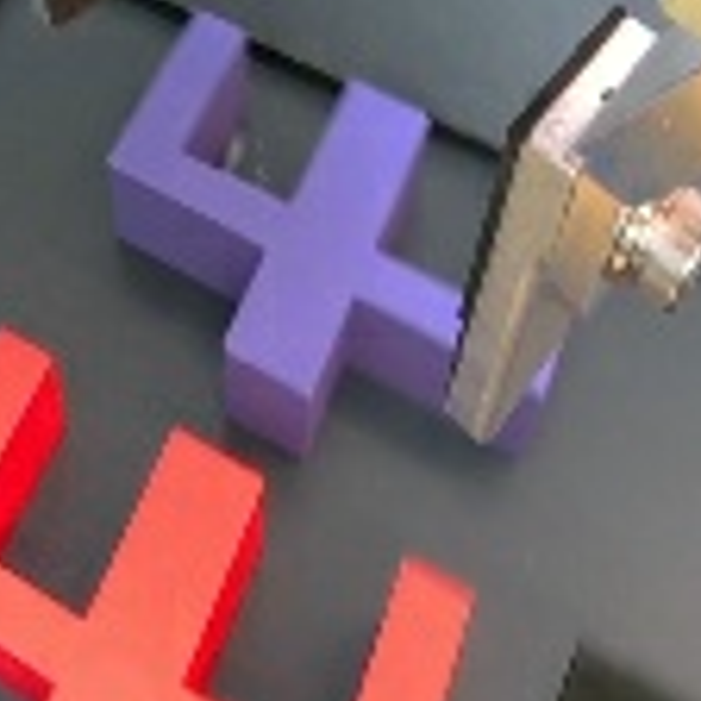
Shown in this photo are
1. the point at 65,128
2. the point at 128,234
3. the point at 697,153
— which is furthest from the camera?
the point at 65,128

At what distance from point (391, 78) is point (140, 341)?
12.6 centimetres

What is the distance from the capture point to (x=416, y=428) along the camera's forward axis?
33.0 centimetres

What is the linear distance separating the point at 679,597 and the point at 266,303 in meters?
0.142

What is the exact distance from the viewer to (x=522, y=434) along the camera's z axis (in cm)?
32.2

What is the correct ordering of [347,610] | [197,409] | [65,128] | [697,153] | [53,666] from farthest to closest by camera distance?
[65,128] > [197,409] > [347,610] > [53,666] > [697,153]

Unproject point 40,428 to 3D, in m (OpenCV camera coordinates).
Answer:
(-0.097, 0.018, 0.298)

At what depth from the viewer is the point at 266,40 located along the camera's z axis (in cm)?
39.2

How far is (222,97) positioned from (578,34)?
0.423 feet

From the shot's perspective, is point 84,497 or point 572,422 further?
point 572,422

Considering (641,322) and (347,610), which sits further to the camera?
(641,322)

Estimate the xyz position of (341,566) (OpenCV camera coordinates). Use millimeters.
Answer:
(-4, 50, 306)

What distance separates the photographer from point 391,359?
0.327 meters

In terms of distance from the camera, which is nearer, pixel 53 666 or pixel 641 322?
pixel 53 666

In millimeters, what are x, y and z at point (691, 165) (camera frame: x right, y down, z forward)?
(37, -15, 115)

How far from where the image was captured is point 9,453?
0.927 ft

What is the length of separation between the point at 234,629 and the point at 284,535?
0.028 meters

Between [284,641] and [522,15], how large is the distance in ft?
0.629

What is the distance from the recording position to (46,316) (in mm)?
334

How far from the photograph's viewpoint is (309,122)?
1.262 ft

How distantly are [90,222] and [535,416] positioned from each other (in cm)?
16.5

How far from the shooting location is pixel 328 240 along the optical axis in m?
0.322

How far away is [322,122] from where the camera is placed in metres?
0.385
